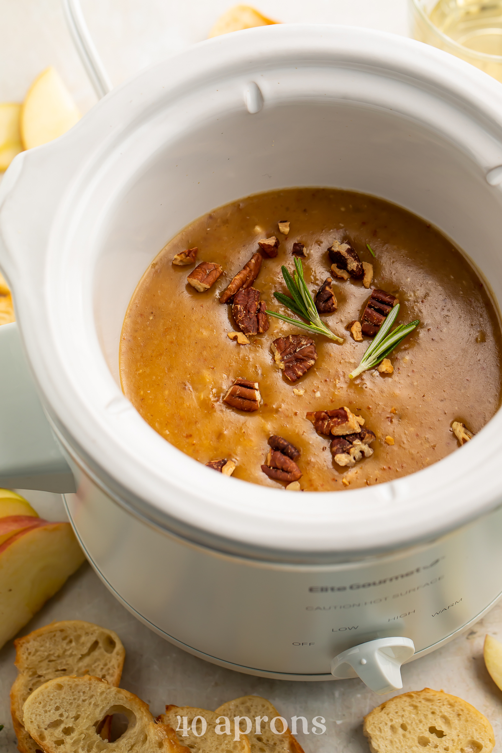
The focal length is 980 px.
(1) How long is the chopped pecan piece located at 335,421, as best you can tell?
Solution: 1.9 cm.
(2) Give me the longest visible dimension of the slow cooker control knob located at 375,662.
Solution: 3.0 cm.
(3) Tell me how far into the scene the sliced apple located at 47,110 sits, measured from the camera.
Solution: 51.9 cm.
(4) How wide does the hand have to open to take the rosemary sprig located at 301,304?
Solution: 1.6 cm.
